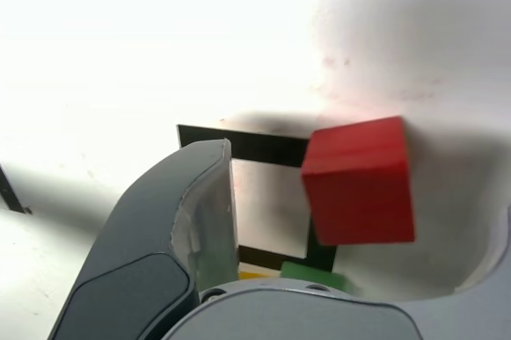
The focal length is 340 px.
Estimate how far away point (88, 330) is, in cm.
6.3
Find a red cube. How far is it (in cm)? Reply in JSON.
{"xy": [355, 172], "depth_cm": 13.3}
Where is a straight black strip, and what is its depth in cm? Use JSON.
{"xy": [256, 148], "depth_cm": 18.9}
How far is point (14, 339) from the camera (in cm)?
54.2
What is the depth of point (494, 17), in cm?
12.3
